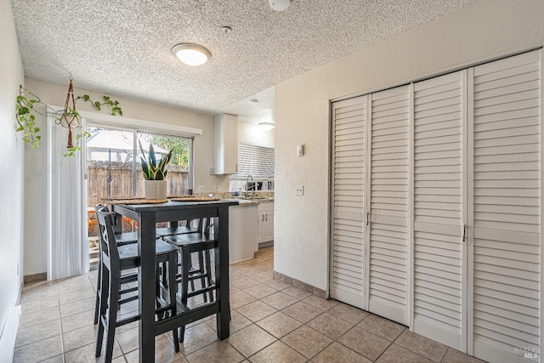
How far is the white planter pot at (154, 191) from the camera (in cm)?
195.5
